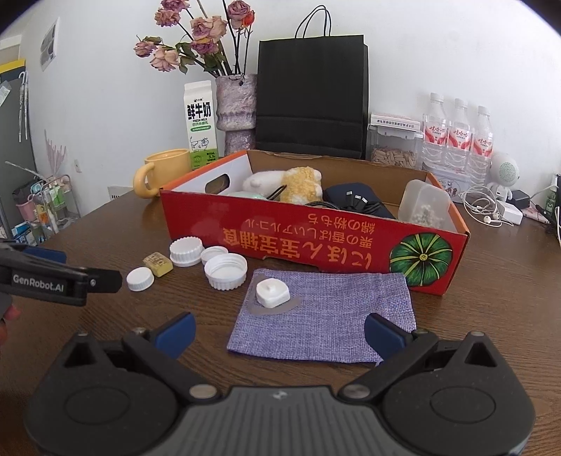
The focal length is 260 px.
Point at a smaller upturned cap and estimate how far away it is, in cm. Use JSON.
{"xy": [214, 253], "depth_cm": 27.6}
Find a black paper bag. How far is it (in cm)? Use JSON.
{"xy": [312, 98], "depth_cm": 49.3}
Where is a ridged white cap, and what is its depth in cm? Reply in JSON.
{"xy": [186, 251], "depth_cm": 26.6}
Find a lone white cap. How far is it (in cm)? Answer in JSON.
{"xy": [140, 279], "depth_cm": 23.4}
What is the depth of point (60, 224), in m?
1.328
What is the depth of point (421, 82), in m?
0.453
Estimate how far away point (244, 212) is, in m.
0.249
